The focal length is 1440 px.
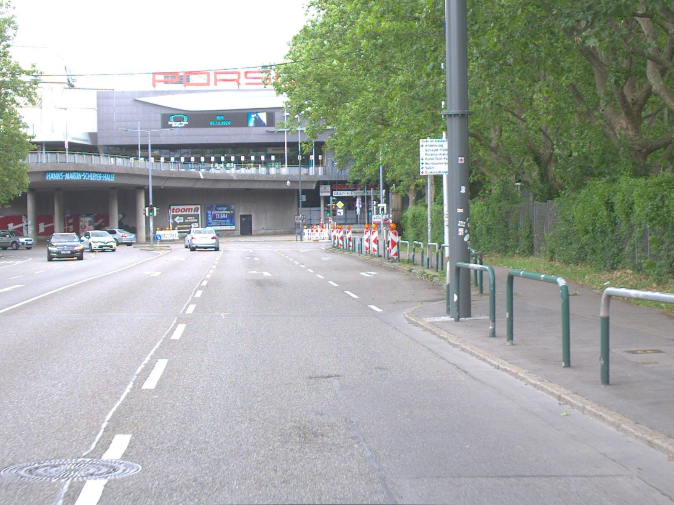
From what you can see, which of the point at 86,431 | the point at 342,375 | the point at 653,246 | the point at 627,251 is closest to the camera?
the point at 86,431

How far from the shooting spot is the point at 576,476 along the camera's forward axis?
9.11 m

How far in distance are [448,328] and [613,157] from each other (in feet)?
53.9

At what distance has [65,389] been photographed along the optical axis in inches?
538

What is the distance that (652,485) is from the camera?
8.69 metres

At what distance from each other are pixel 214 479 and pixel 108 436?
6.61 feet

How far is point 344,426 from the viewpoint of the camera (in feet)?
36.9

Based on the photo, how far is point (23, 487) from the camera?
845cm

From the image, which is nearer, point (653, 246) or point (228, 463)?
point (228, 463)

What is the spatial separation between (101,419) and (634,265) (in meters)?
24.4

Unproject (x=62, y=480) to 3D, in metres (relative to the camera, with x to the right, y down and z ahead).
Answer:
(-1.66, 1.38, 8.74)

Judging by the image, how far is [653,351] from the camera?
16.3 metres

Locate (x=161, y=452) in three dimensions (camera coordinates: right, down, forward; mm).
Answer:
(-1197, 1355, 9838)

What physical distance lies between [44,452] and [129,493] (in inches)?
69.9

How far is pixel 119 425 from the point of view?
11073 mm

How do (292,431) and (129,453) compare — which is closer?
(129,453)

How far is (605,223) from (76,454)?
29.3m

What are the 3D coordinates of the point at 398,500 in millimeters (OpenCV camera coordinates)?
(348, 1395, 8180)

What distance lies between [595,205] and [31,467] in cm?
3065

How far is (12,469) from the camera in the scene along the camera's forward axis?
9.13 m

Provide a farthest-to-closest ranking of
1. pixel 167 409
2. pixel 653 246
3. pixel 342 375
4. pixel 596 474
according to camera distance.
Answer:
pixel 653 246
pixel 342 375
pixel 167 409
pixel 596 474

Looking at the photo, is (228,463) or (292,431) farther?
(292,431)

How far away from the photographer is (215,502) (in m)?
8.16
